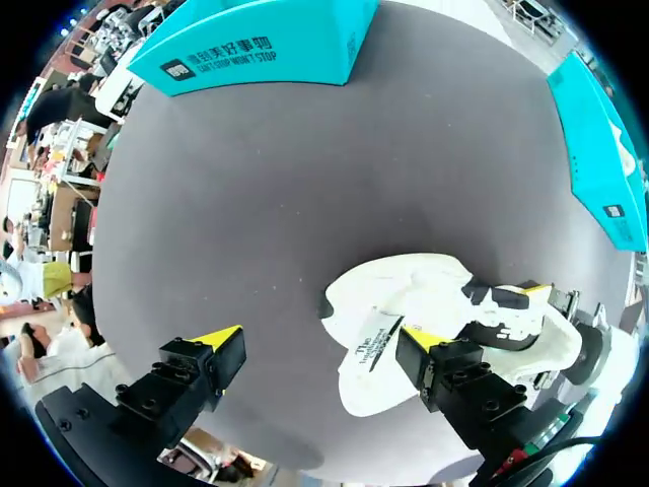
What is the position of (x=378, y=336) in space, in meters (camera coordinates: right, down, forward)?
(0.042, 0.066, 0.147)

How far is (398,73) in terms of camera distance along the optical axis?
0.663 feet

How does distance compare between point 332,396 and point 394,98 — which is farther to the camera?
point 332,396

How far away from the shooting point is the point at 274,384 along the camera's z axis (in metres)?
0.24

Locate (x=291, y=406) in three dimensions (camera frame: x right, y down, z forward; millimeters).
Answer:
(-43, 219, 237)

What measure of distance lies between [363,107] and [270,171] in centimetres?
13.7

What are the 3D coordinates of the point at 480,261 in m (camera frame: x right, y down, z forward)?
(0.180, 0.014, 0.197)

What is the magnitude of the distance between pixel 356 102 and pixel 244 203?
183 millimetres

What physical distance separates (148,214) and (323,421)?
0.43 metres

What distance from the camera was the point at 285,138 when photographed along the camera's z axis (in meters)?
0.23

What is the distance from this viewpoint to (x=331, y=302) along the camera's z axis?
172 mm

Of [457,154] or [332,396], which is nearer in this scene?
[457,154]

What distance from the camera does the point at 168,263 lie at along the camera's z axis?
26.5cm

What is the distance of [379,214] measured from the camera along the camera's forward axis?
0.706 ft

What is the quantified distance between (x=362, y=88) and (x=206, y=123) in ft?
0.75

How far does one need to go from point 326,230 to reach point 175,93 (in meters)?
0.40

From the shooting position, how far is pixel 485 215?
0.636 feet

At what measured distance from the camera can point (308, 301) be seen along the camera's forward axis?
0.23m

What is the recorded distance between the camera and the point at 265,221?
0.24 meters

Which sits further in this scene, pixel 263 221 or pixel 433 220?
pixel 263 221

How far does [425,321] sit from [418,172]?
15.4 cm
